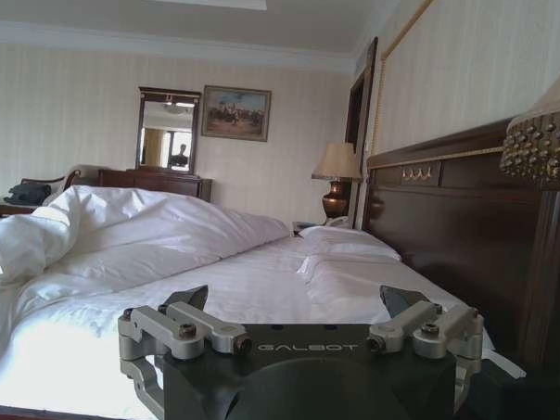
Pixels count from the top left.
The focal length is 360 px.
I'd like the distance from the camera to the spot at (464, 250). 47 in
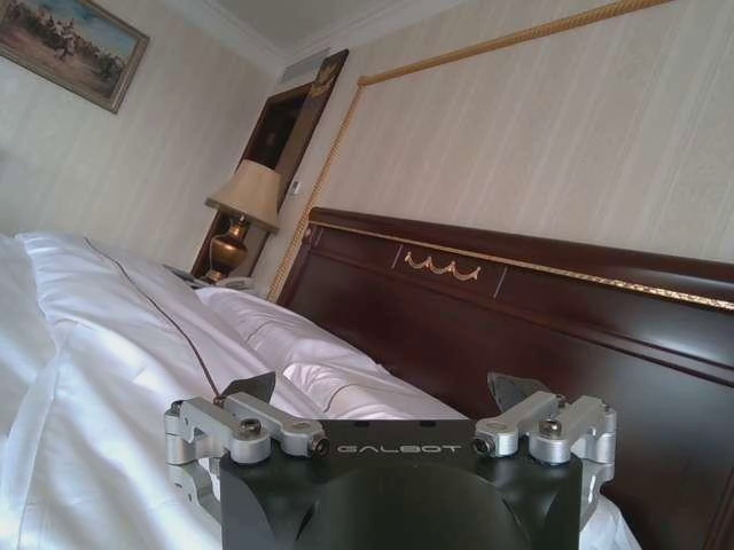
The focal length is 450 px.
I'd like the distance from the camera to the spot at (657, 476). 34 in
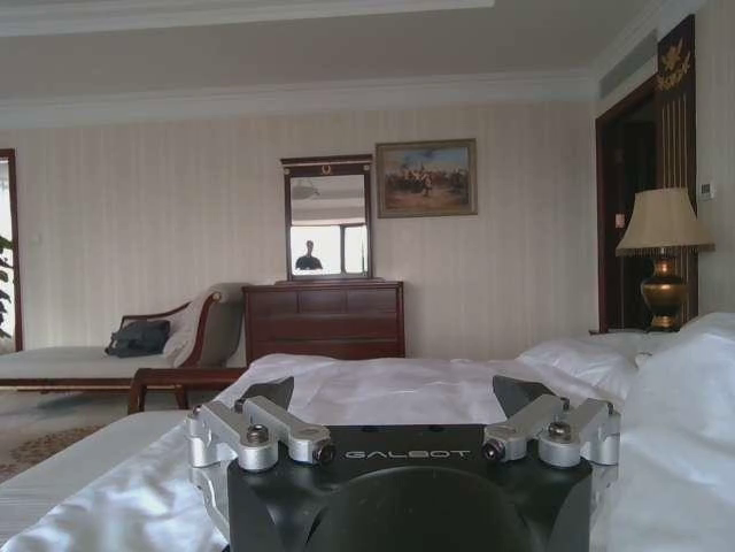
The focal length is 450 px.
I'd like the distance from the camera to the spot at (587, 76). 139 in
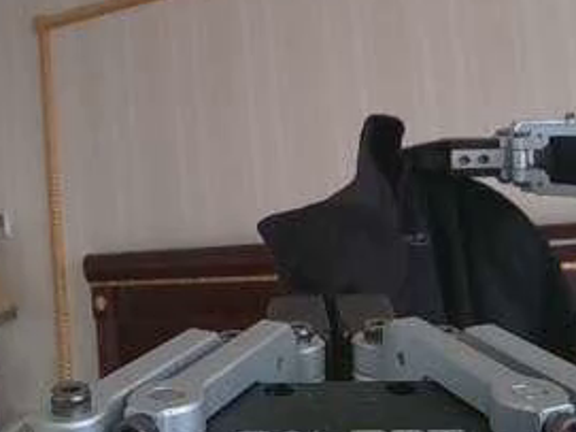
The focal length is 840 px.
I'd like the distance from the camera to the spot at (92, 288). 102 in
